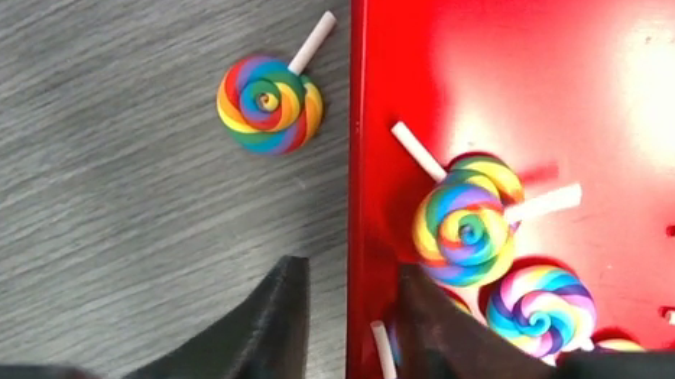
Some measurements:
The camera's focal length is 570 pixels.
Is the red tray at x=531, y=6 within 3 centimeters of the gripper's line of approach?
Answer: No.
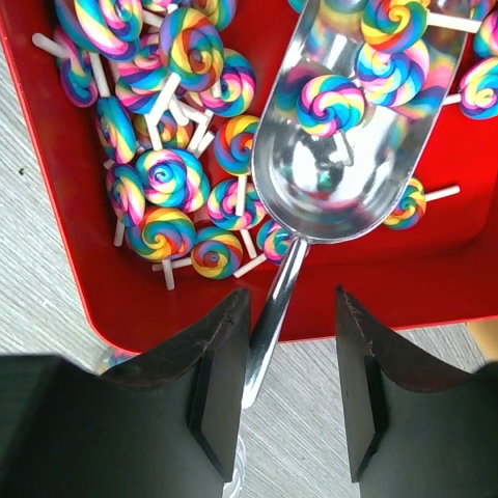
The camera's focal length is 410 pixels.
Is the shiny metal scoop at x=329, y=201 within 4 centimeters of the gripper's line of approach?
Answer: Yes.
